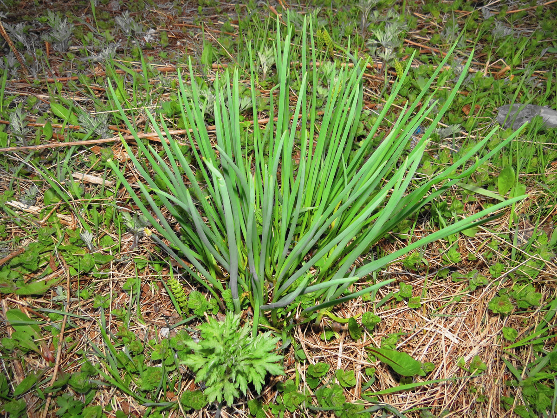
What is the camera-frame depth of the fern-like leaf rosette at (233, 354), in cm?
46.3
